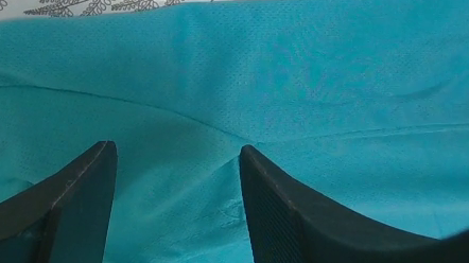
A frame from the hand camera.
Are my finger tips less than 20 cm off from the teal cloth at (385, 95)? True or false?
true
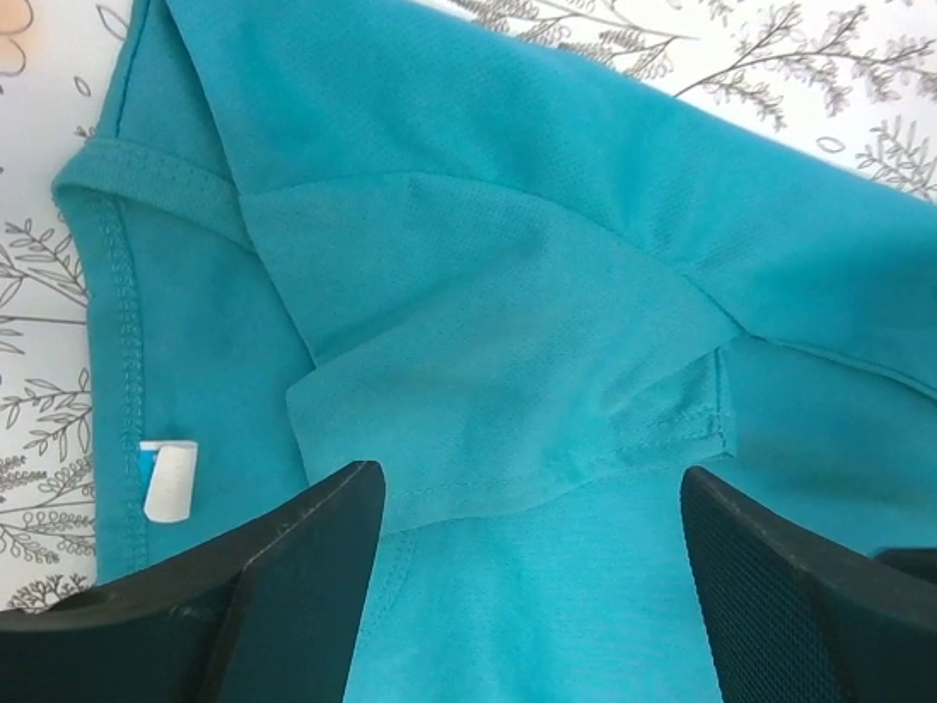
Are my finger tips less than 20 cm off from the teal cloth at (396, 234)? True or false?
true
